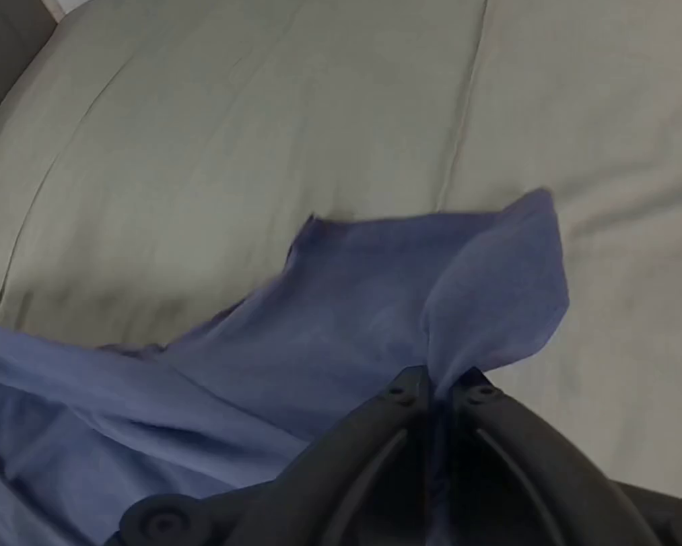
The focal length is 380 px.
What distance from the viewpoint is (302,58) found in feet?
1.118

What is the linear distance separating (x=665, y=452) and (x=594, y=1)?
449mm

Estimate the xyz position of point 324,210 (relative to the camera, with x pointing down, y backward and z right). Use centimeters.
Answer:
(-4.3, -26.8, -1.2)

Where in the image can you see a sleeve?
(497, 290)

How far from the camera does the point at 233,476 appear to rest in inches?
7.52

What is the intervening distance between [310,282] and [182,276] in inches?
4.59

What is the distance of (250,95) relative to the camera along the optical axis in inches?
13.35

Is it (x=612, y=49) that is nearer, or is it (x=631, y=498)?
(x=631, y=498)

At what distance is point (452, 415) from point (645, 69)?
0.364m

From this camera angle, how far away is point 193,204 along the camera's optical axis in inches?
12.07

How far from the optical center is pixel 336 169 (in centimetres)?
27.9

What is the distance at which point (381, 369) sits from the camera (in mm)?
190

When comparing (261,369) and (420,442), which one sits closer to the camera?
(420,442)

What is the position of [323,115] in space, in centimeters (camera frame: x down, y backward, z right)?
(-13.0, -30.3, -1.9)

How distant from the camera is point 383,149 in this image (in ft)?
0.898

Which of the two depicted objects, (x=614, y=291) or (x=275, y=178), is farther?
(x=275, y=178)

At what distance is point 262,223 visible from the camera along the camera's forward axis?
0.916ft

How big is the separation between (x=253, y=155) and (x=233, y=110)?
0.070m
